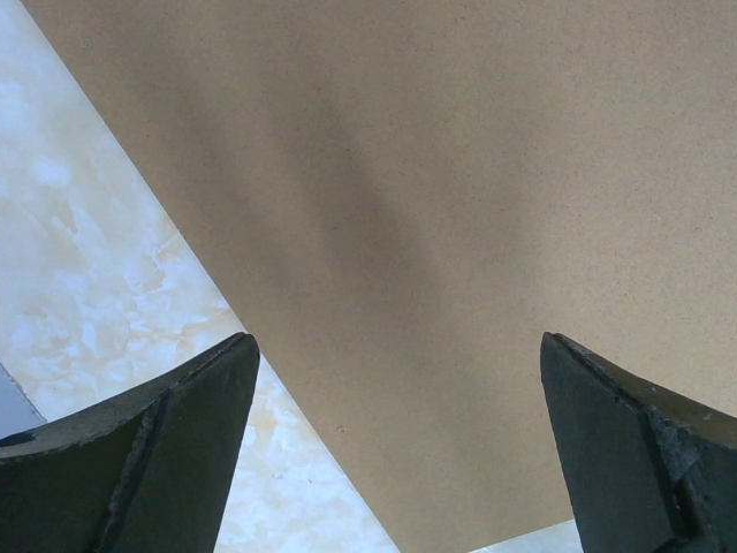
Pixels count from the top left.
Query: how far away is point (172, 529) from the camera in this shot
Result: 3.7 inches.
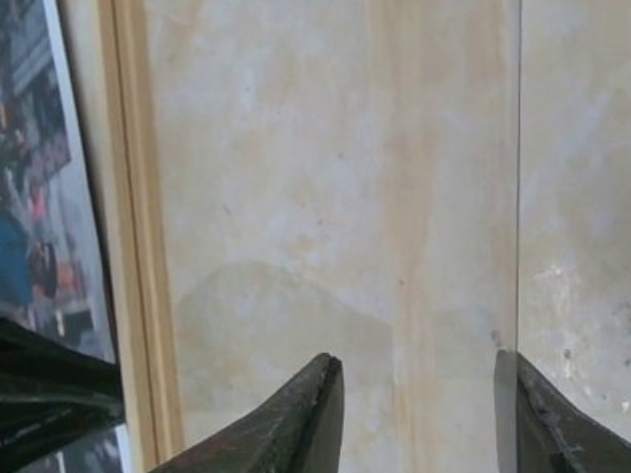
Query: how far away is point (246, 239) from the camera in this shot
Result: 12.7 inches.
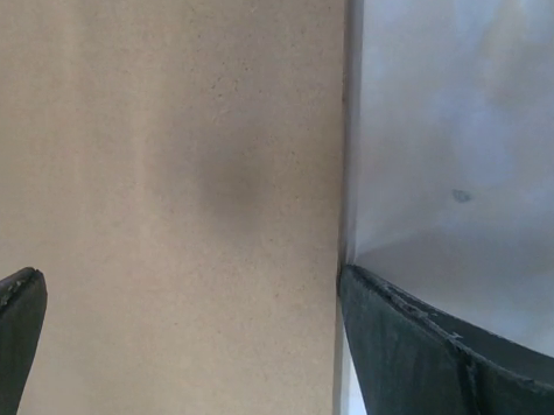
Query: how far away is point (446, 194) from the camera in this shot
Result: 5.0 inches.
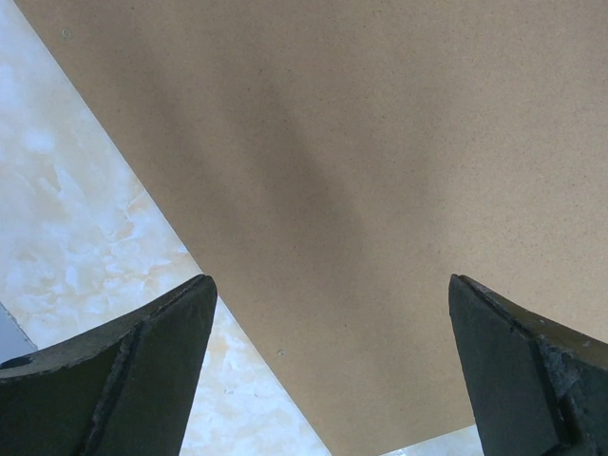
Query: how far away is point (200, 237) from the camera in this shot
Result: 9.1 inches.
